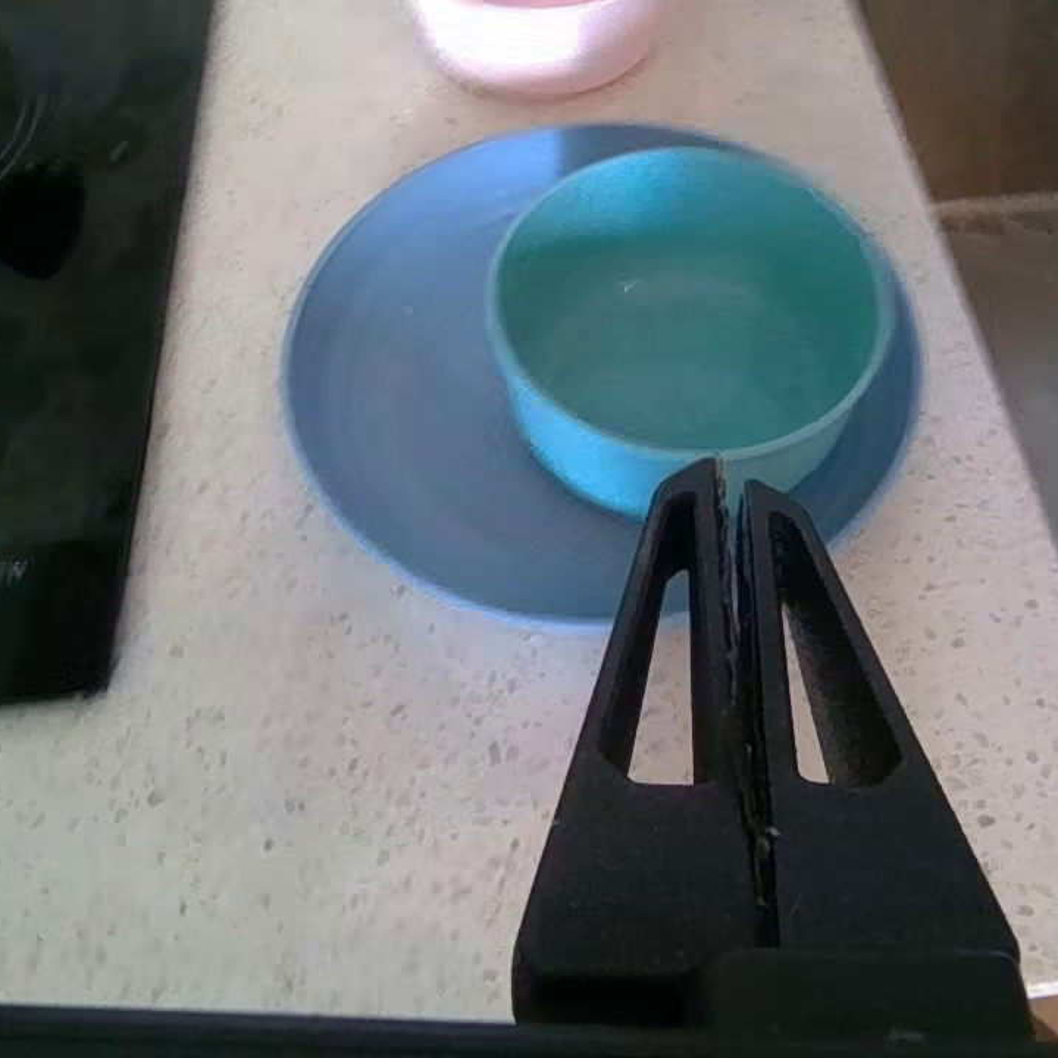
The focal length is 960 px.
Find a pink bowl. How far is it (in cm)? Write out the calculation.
Location: (523, 46)
Edges: (431, 48), (650, 48)
Span in the image = 650 - 431 = 219 px
Real span ≈ 9.0 cm
Distance = focal length * real span / span in the image = 960 * 9.0 / 219 = 39.5 cm
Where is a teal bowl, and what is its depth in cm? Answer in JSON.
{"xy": [692, 303], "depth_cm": 32.8}
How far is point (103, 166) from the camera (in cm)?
38.5
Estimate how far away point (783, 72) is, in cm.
41.1
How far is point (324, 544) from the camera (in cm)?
30.1
